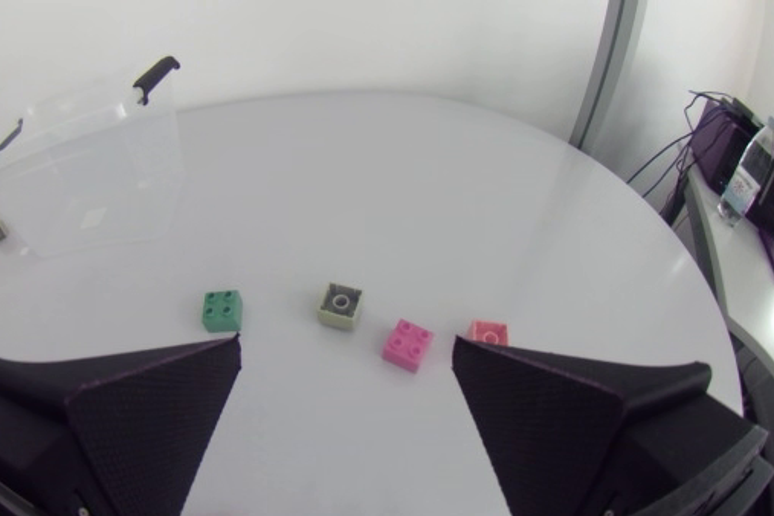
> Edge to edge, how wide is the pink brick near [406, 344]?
3 cm
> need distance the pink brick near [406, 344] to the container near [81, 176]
33 cm
